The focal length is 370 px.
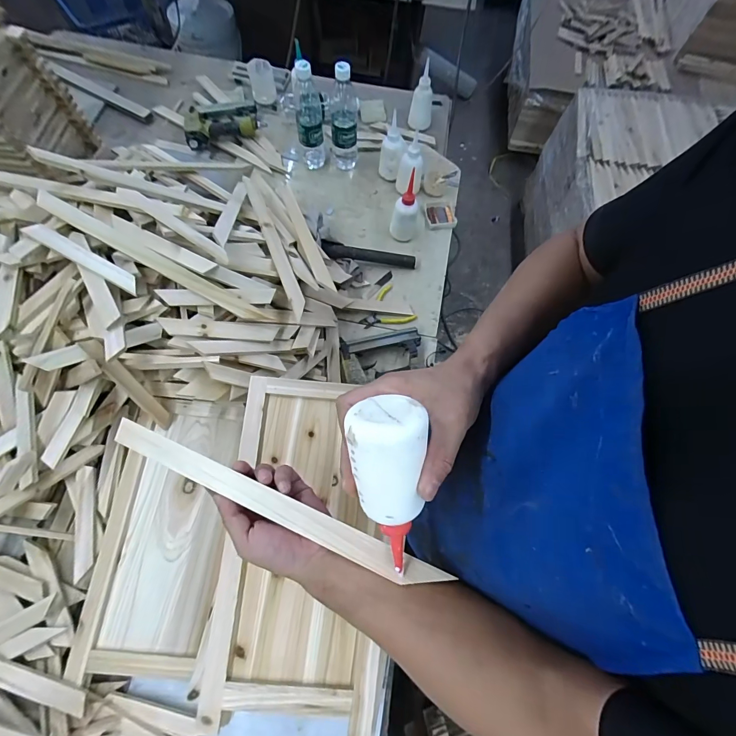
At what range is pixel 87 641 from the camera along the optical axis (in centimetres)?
55.3

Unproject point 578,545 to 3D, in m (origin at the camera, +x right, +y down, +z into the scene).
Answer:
(0.132, 0.112, 0.222)

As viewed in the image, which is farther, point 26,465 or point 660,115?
point 660,115

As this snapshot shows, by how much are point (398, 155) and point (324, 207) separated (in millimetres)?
217

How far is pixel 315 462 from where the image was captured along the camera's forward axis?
0.555 m

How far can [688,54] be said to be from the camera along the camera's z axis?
1541 millimetres

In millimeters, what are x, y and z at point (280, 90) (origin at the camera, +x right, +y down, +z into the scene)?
(-259, -830, 1137)

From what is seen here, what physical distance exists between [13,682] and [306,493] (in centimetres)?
53.8

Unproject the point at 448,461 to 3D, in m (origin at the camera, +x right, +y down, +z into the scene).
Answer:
(0.062, 0.072, 0.278)

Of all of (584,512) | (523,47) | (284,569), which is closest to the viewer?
(584,512)

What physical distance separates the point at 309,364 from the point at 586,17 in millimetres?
2065

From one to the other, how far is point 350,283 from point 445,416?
607 mm

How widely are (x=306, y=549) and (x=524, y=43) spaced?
2.129m

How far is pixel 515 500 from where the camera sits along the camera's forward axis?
0.269 metres

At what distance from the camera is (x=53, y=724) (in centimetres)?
50.8

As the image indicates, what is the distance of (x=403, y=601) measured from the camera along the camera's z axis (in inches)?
12.99

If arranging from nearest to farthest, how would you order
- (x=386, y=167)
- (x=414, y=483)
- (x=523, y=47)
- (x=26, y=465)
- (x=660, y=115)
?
(x=414, y=483) < (x=26, y=465) < (x=386, y=167) < (x=660, y=115) < (x=523, y=47)

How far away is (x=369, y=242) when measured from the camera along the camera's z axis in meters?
0.878

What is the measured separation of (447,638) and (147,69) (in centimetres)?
156.1

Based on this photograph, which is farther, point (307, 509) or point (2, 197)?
point (2, 197)

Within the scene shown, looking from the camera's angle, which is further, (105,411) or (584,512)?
(105,411)

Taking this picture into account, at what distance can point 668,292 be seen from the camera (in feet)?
0.700

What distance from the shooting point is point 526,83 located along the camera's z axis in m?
1.565
